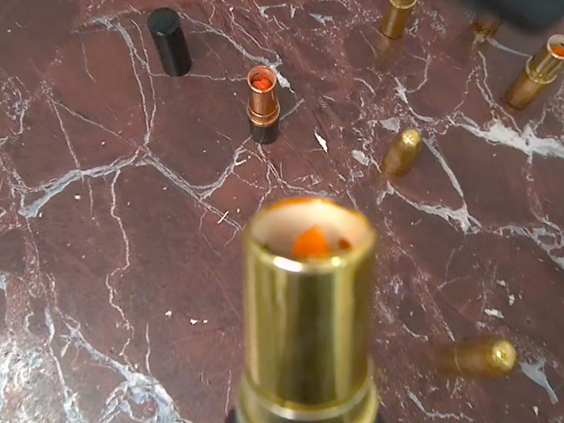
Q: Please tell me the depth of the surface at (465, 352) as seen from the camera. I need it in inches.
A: Around 9.9 in.
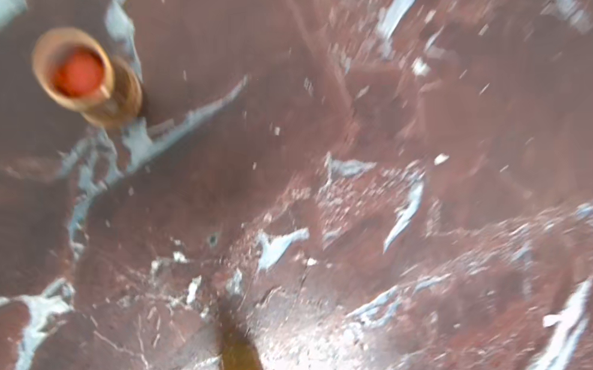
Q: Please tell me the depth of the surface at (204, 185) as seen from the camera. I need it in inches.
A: Around 6.5 in.
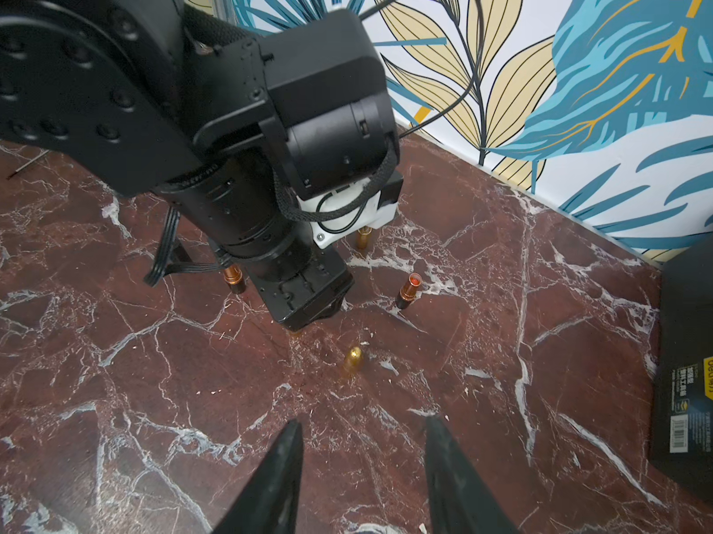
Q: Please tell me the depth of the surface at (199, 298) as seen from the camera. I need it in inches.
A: Around 15.0 in.
